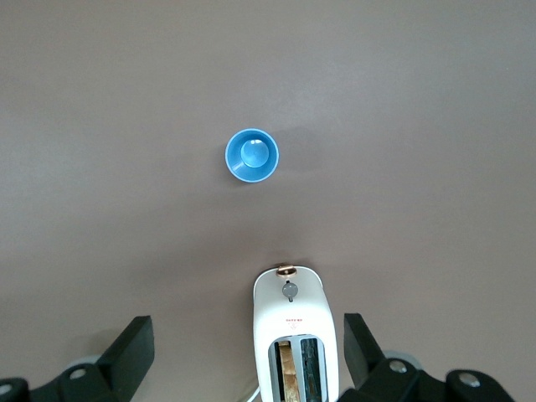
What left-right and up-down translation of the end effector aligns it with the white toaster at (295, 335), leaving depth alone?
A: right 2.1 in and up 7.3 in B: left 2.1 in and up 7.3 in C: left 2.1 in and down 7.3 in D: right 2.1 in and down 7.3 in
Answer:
D
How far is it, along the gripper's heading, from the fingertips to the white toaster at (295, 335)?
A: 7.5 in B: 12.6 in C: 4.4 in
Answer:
B
